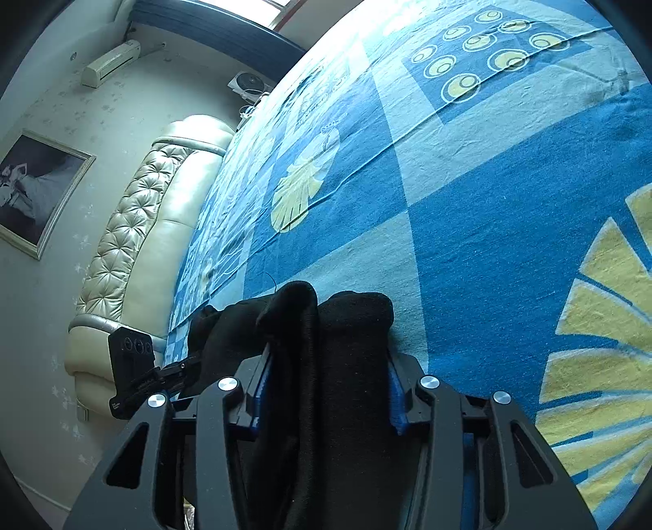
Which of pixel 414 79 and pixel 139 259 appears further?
pixel 139 259

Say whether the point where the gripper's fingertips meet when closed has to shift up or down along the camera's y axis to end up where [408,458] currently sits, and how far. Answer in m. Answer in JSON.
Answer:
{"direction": "down", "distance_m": 0.034}

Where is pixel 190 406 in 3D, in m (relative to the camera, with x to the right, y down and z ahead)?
(-0.047, 0.045, 0.067)

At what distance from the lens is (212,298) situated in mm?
422

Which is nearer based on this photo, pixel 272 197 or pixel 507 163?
pixel 507 163

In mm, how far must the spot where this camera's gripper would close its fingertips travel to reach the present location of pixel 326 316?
23

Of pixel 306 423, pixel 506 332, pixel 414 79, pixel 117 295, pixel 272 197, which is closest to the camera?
pixel 506 332

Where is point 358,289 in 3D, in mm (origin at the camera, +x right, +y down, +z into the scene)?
(17, 9, 141)

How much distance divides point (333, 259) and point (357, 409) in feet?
0.335

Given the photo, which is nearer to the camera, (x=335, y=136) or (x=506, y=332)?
(x=506, y=332)

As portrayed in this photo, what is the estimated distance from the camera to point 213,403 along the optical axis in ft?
0.212

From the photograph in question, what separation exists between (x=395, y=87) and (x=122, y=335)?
42.1 cm

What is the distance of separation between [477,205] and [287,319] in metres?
0.100

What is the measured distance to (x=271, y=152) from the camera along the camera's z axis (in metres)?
0.453

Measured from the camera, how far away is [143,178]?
3.728 feet

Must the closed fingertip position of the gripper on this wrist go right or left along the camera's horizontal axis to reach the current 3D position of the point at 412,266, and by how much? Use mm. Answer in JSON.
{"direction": "right", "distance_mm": 39}

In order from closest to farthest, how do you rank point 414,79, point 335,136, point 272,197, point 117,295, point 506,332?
point 506,332 → point 414,79 → point 335,136 → point 272,197 → point 117,295

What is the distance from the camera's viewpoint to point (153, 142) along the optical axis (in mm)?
1289

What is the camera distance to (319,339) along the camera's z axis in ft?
0.358

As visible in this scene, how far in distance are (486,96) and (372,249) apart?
4.80 inches

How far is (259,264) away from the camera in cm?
27.4

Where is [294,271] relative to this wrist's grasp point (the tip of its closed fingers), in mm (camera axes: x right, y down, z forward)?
(-30, -38, 77)

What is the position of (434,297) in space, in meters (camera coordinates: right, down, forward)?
(0.046, 0.010, 0.102)

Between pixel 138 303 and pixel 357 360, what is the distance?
1209 mm

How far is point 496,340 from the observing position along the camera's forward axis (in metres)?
0.074

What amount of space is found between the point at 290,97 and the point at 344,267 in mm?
620

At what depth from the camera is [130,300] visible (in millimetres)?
893
